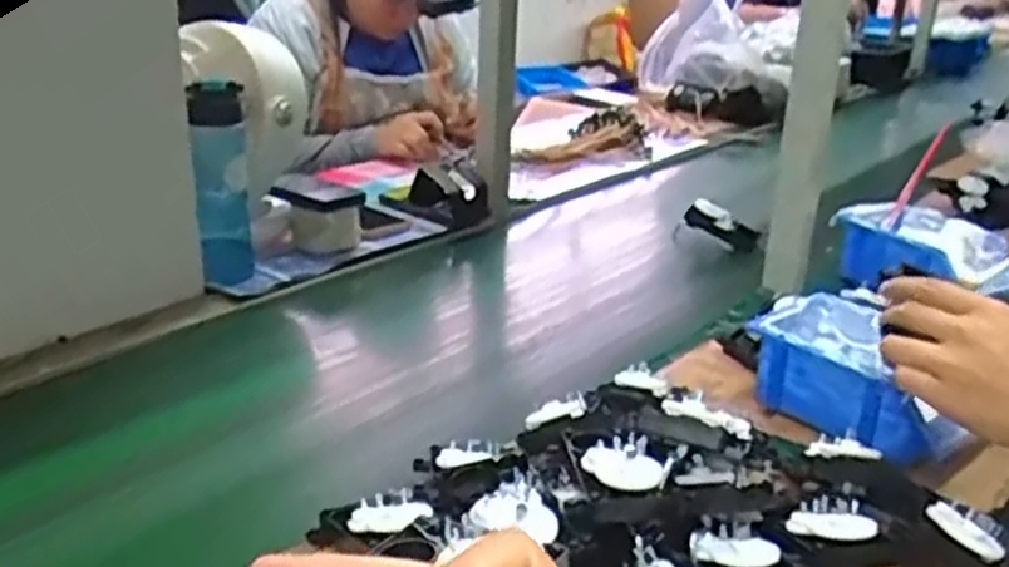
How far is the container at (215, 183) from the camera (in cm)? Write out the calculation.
Edges: (213, 80), (227, 284)
True size ≈ 22.5 cm
Size in pixels = √((227 − 213)² + (284 − 80)²) = 204 px
Focal length ≈ 940 px
Distance from the camera = focal length × true size / size in pixels = 940 × 22.5 / 204 = 103.7 cm
